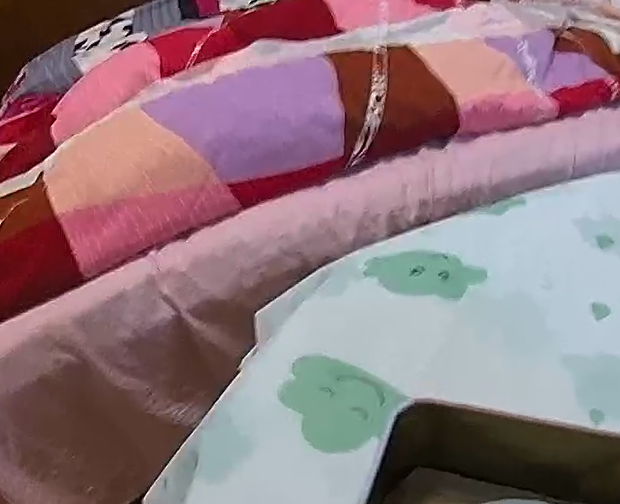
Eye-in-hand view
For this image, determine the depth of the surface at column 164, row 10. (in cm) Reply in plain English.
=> Depth: 169.8 cm.
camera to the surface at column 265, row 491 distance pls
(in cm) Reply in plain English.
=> That's 19.6 cm.
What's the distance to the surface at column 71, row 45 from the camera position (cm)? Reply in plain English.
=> Somewhere near 156.4 cm.
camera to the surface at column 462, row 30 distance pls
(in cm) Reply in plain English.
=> It's roughly 95.9 cm from the lens.
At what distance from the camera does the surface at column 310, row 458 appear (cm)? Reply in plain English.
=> 20.5 cm or so.
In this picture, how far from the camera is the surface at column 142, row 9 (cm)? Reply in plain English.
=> I'd say 173.6 cm.
